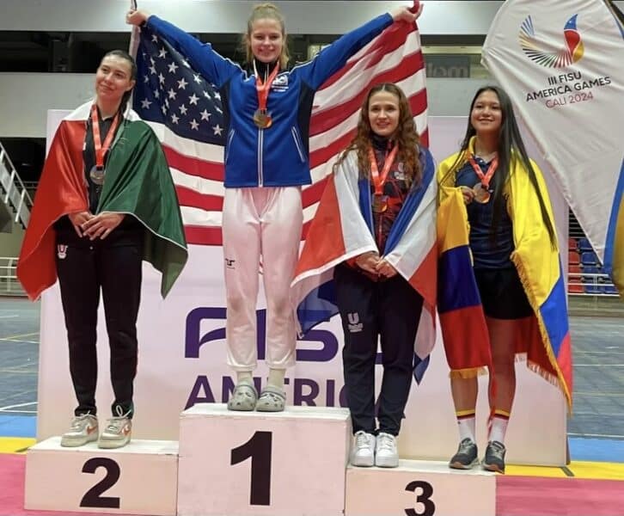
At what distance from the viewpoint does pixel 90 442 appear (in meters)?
2.69

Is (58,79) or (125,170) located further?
(58,79)

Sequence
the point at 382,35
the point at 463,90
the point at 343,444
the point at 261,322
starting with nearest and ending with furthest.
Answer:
1. the point at 343,444
2. the point at 382,35
3. the point at 261,322
4. the point at 463,90

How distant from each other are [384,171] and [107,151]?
1.02 m

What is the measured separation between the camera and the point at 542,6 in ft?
12.1

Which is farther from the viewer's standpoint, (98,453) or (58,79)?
(58,79)

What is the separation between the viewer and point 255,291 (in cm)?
273

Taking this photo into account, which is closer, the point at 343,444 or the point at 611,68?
the point at 343,444

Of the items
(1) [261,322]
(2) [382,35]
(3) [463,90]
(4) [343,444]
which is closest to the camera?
(4) [343,444]

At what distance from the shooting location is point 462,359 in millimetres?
2650

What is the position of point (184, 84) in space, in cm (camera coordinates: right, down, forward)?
(-59, -80, 334)

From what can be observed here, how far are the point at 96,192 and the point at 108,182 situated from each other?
75 mm

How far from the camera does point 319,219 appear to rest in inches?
105

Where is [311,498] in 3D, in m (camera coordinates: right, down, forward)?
(0.00, 0.82, 2.48)

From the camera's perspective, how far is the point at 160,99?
11.1 ft

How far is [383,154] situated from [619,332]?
9618 millimetres

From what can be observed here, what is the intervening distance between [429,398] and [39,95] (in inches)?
553

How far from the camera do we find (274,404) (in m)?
2.62

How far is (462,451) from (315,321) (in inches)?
28.1

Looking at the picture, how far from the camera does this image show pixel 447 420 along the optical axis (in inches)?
144

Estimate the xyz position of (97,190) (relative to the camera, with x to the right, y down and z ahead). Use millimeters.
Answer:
(-792, -249, 2668)

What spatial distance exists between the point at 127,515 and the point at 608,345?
8.15 meters

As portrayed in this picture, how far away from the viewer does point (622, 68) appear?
11.7ft
